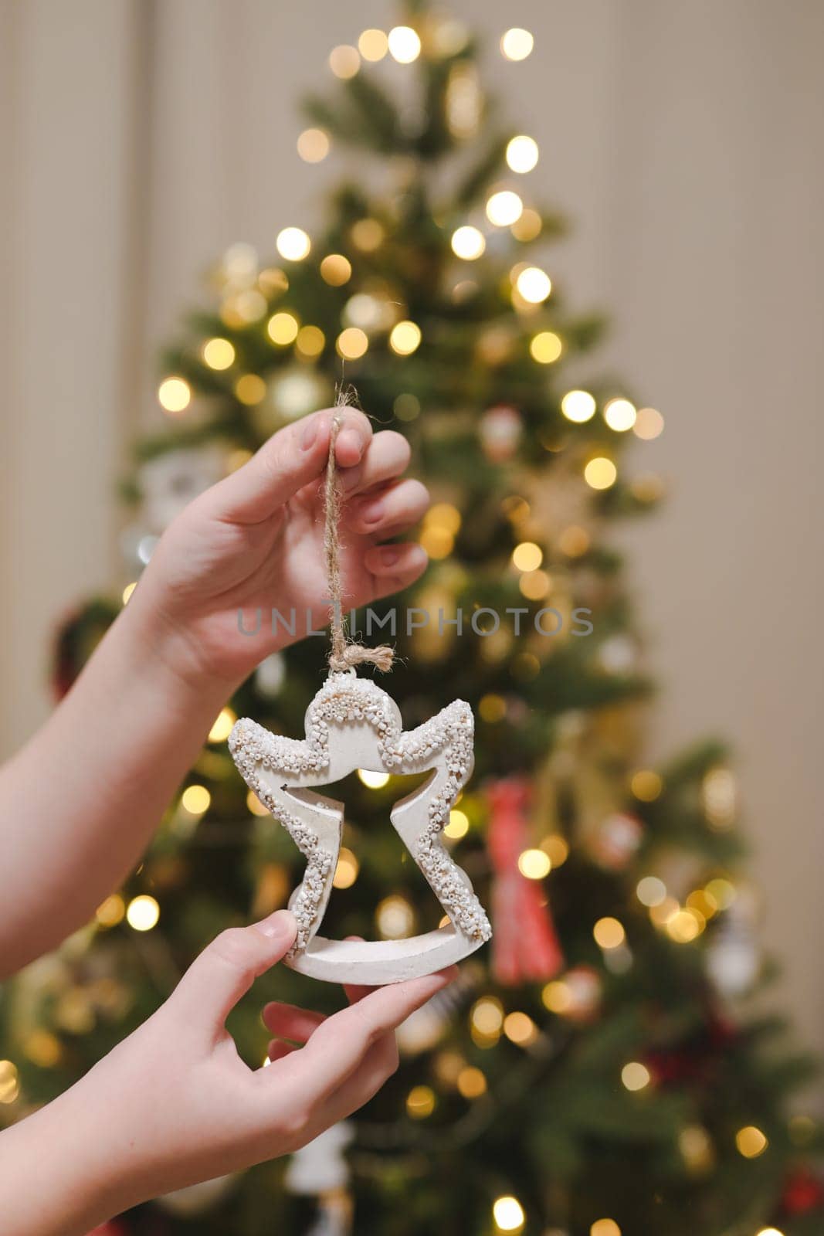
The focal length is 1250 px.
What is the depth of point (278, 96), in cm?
99.7
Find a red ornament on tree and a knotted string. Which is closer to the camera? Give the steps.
Red ornament on tree: at (517, 894), depth: about 67.3 cm
Knotted string: at (331, 554), depth: about 42.3 cm
Depths: 42.3 < 67.3
Closer: knotted string
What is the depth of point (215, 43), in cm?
97.4
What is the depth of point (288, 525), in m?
0.471
